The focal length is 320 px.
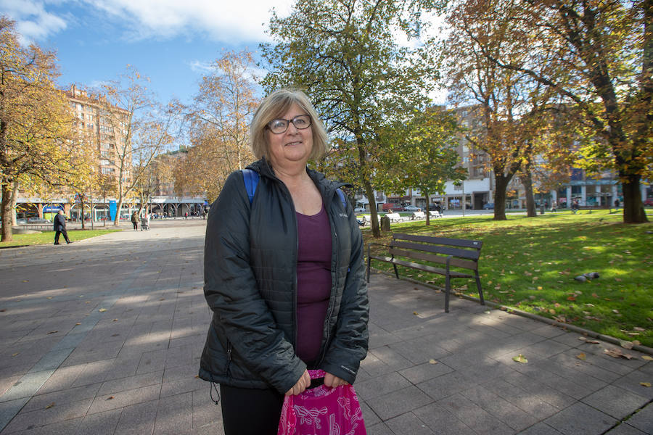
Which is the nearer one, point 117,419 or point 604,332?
point 117,419

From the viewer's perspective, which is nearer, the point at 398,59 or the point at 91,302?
the point at 91,302

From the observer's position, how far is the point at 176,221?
59.1 metres

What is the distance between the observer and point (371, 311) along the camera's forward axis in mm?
5219

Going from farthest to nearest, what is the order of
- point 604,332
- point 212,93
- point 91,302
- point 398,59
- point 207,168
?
point 207,168
point 212,93
point 398,59
point 91,302
point 604,332

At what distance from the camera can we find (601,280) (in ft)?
19.1

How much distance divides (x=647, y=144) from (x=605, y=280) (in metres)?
4.99

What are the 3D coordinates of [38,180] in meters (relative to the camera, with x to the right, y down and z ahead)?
(-14.87, -1.93, 16.33)

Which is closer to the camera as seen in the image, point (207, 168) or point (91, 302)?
point (91, 302)

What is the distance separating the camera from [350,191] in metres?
19.0

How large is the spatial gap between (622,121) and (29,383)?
1288 cm

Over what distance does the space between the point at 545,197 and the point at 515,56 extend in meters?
62.6

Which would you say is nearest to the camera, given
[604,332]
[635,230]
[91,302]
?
[604,332]

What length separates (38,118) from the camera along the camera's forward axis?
632 inches

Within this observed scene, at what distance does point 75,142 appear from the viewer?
1852 cm

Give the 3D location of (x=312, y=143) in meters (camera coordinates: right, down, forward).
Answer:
(-0.08, -0.41, 1.73)

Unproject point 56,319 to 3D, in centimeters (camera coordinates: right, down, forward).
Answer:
(-442, 167, 518)

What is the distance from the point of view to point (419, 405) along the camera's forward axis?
270 cm

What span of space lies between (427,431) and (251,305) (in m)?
2.00

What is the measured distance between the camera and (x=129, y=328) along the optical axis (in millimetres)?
4688

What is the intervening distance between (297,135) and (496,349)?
354cm

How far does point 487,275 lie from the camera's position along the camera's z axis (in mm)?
6922

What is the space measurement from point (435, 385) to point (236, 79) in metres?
27.7
